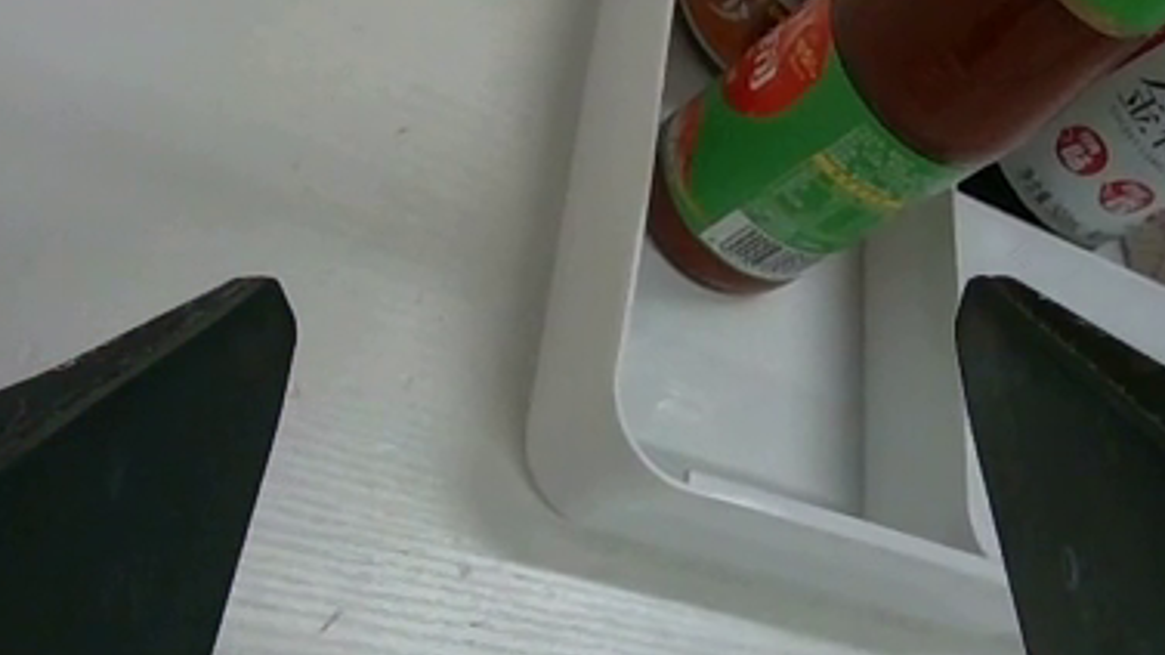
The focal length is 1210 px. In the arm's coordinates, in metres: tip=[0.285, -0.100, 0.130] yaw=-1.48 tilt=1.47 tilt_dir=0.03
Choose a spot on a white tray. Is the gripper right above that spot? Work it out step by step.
White tray: at (780, 434)
Spot straight below the gripper: (306, 533)
Offset right in the image: about 0.114 m
Offset up in the image: about 0.041 m
Image right, in the arm's axes = (cos(yaw), sin(yaw)) = (cos(-1.48), sin(-1.48)) = (0.091, -0.996)
Image up, in the arm's axes = (-sin(yaw), cos(yaw)) = (0.996, 0.091)
Move = offset right * image right + offset up * image up = 0.114 * (0.091, -0.996) + 0.041 * (0.996, 0.091) = (0.051, -0.110) m
Goal = tip + move = (0.285, -0.100) + (0.051, -0.110) = (0.336, -0.210) m
Distance to move = sqrt(0.051^2 + (-0.110)^2) = 0.121 m
Lined up (within 0.02 m)? 0.121 >= 0.02, so no
